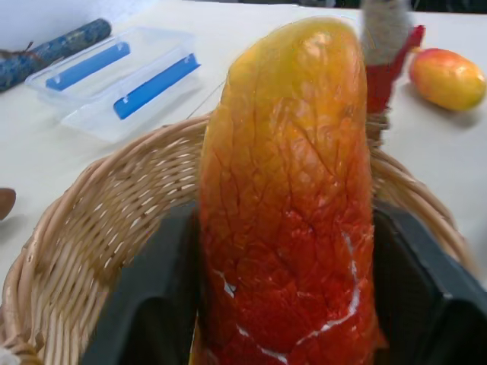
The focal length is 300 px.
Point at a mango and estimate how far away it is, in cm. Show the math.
Position in the image: (284, 193)
Edge pixels: (198, 191), (370, 191)
Size in the image = 370 - 198 = 172 px
True size ≈ 3.9 cm
Distance = focal length · true size / size in the image = 300 · 3.9 / 172 = 6.8 cm
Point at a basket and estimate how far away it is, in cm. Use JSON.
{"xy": [93, 230], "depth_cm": 18.7}
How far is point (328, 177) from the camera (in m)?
0.063
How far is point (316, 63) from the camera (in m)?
0.065
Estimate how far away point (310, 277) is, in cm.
6.3
